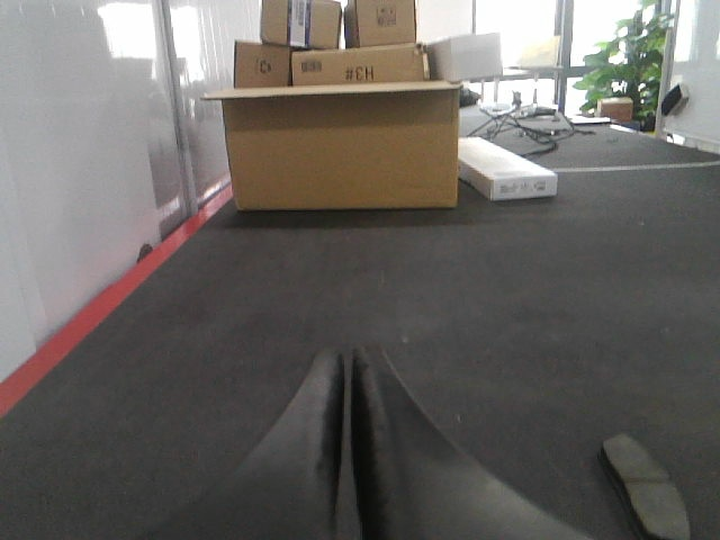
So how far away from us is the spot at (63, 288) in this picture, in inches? 28.3
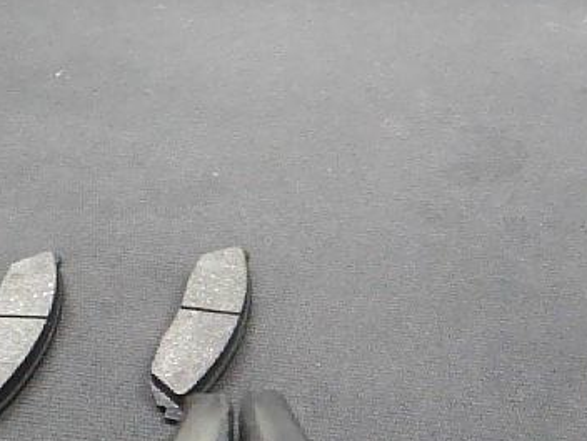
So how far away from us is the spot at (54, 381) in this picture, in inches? 15.7
